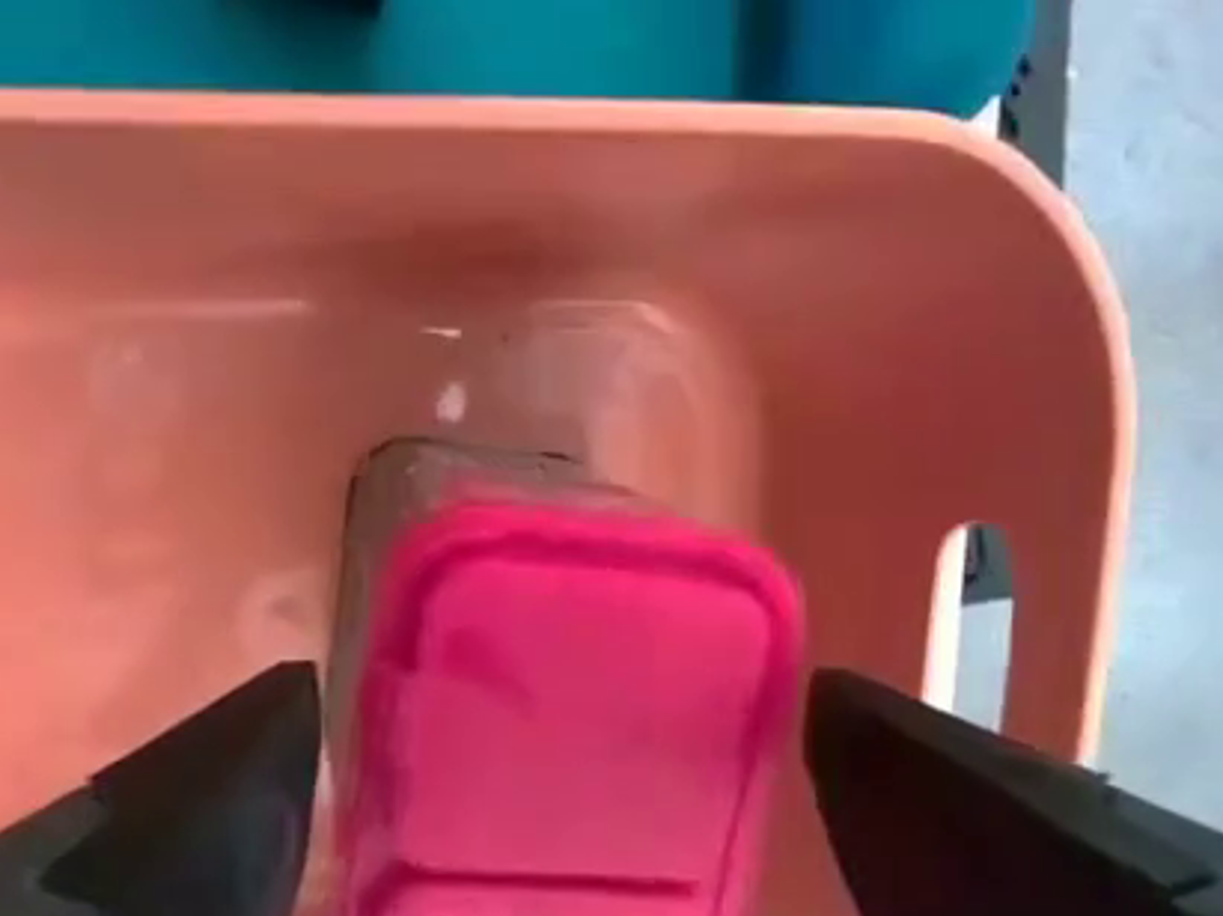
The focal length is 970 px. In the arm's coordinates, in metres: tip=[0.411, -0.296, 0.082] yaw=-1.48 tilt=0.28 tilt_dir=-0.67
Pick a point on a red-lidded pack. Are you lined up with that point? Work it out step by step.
Red-lidded pack: at (551, 742)
Where the gripper would land: (566, 704)
Gap right in the image ≈ -0.004 m
Gap up in the image ≈ -0.002 m
Image right, in the arm's axes = (cos(yaw), sin(yaw)) = (cos(-1.48), sin(-1.48)) = (0.091, -0.996)
Image up, in the arm's axes = (-sin(yaw), cos(yaw)) = (0.996, 0.091)
Move = gap right × image right + gap up × image up = -0.004 × (0.091, -0.996) + (-0.002) × (0.996, 0.091) = (-0.002, 0.004) m
Goal = tip + move = (0.411, -0.296) + (-0.002, 0.004) = (0.409, -0.292) m
Distance to move = √((-0.002)² + 0.004²) = 0.004 m
Lined up (within 0.02 m)? 0.004 < 0.02, so yes
